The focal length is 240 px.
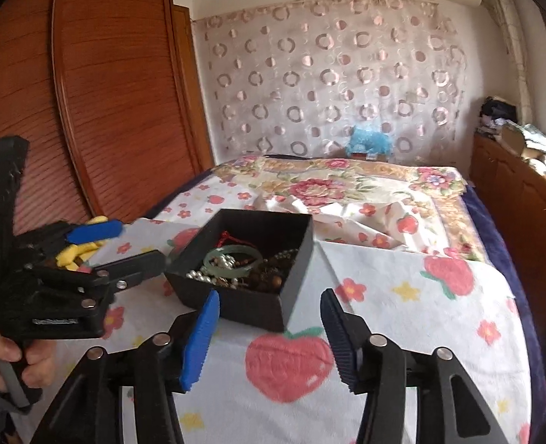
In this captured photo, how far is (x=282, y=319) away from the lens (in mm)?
193

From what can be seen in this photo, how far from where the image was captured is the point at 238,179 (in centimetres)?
121.6

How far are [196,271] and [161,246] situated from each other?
0.439 feet

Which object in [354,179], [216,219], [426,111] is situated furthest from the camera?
[426,111]

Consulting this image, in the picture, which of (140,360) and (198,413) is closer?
(140,360)

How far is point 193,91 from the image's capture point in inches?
74.95

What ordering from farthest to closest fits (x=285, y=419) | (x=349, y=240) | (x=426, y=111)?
(x=426, y=111)
(x=349, y=240)
(x=285, y=419)

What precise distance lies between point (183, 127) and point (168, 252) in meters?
1.098

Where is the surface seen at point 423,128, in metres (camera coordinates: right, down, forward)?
(1.230, -0.785, 1.528)

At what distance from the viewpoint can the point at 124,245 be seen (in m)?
0.376

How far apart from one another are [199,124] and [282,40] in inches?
43.64

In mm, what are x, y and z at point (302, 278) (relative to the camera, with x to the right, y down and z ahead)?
(32, 61, 248)

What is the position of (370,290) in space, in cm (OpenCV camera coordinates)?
(10.7, 7.4, 23.5)

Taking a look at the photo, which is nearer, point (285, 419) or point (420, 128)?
point (285, 419)

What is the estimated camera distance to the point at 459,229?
695mm

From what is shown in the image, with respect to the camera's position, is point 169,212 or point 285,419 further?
point 169,212

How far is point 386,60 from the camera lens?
137.4 centimetres

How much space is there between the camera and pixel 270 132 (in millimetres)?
2065

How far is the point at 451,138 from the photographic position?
1.455 m

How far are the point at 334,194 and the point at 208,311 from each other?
100.9cm

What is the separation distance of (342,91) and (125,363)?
2.059m

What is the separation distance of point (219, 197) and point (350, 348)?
103.0cm

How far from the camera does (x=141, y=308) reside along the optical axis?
0.247 metres
